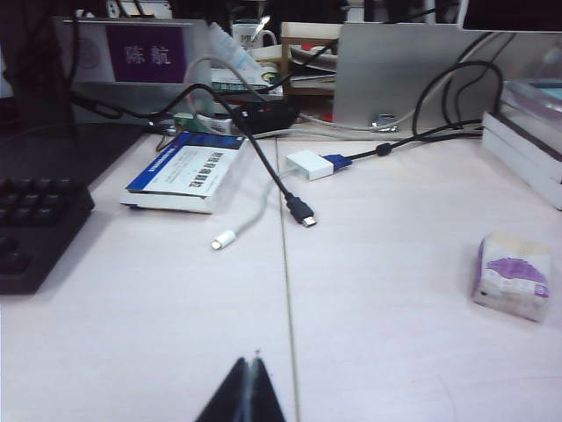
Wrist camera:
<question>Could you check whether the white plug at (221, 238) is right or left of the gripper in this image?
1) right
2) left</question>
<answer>2</answer>
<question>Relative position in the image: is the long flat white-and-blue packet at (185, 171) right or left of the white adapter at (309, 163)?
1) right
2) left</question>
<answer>2</answer>
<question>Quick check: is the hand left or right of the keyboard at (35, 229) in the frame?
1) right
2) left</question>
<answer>1</answer>
